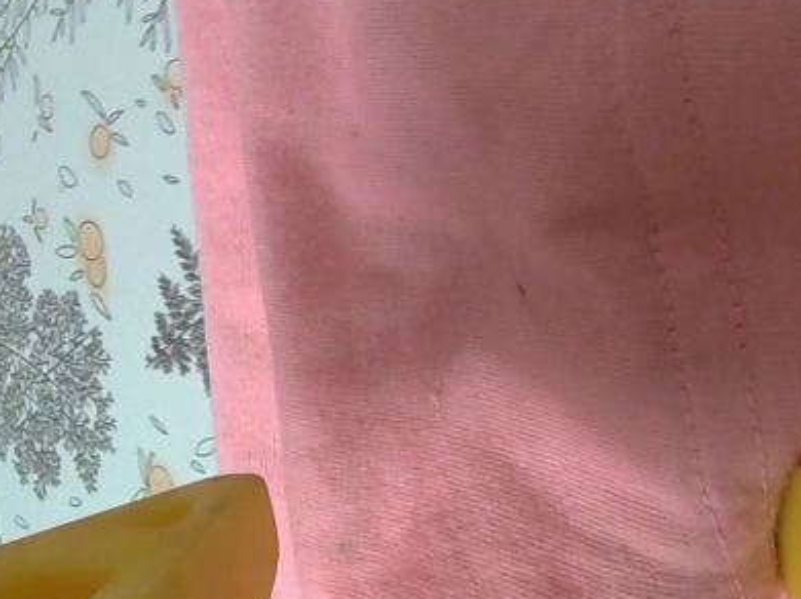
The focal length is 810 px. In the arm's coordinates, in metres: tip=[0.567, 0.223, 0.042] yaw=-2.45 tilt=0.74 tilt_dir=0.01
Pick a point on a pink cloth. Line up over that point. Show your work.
Pink cloth: at (682, 78)
Going straight down, the gripper lands at: (556, 493)
Gap right in the picture ≈ 0.017 m
Gap up in the picture ≈ 0.049 m
Picture right, in the arm's axes = (cos(yaw), sin(yaw)) = (cos(-2.45), sin(-2.45)) = (-0.770, -0.638)
Picture up, in the arm's axes = (-sin(yaw), cos(yaw)) = (0.638, -0.770)
Move = gap right × picture right + gap up × picture up = 0.017 × (-0.770, -0.638) + 0.049 × (0.638, -0.770) = (0.018, -0.049) m
New position = tip + move = (0.567, 0.223) + (0.018, -0.049) = (0.585, 0.174) m
Distance to move = √(0.018² + (-0.049)²) = 0.052 m
Already lined up (within 0.02 m)? 0.052 ≥ 0.02, so no
